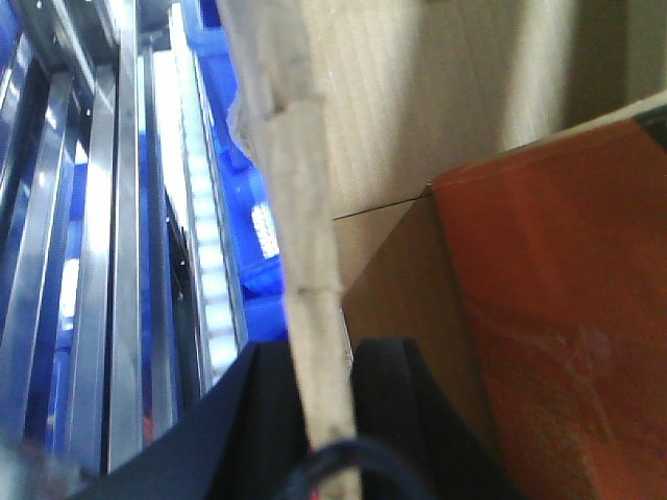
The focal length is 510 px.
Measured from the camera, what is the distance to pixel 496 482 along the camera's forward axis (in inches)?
2.52

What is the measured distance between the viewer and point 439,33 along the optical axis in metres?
0.27

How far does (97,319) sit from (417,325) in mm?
290

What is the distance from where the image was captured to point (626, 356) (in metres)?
0.15

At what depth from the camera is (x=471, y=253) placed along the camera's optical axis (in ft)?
0.79

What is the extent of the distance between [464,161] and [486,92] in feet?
0.13

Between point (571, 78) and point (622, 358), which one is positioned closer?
point (622, 358)

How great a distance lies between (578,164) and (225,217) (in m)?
0.43

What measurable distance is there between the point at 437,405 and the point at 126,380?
379 mm

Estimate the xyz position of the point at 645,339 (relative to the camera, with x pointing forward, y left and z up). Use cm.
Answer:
(14.2, -8.9, -3.1)

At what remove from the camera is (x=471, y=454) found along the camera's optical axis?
69 millimetres

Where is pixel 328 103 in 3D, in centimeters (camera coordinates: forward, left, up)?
(25.8, -0.4, 6.2)

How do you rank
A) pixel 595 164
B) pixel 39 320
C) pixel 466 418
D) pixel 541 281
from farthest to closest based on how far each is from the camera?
pixel 39 320 → pixel 466 418 → pixel 541 281 → pixel 595 164

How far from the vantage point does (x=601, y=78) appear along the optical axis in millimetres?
286

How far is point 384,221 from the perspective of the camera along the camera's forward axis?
0.862 feet

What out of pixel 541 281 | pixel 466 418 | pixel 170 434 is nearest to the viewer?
pixel 170 434

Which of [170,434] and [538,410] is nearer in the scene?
[170,434]

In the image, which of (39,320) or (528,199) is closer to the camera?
(528,199)

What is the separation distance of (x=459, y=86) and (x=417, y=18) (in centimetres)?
4.1

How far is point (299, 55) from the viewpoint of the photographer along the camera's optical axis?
68mm

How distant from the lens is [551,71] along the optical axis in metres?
0.28

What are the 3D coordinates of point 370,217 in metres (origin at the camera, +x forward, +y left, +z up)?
(0.261, -0.025, 0.005)

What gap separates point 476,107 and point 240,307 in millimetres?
292
